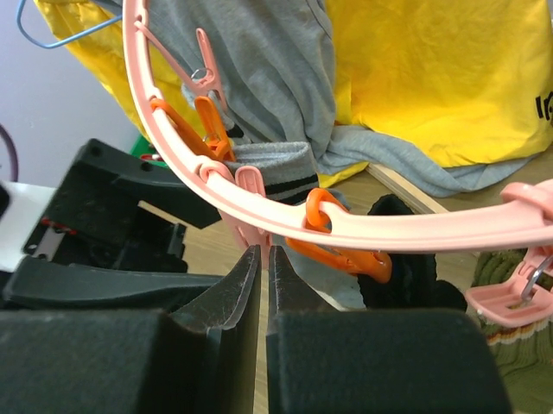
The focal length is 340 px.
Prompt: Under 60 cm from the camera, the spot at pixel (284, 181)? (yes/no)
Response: yes

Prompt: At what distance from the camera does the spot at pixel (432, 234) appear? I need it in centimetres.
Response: approx. 9.6 cm

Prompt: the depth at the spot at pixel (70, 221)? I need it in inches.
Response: approx. 8.0 in

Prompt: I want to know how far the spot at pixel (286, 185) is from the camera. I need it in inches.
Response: approx. 9.2 in

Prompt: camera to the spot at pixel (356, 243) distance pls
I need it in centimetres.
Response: approx. 10.6 cm

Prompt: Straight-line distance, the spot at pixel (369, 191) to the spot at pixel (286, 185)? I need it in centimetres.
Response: approx. 30.2 cm

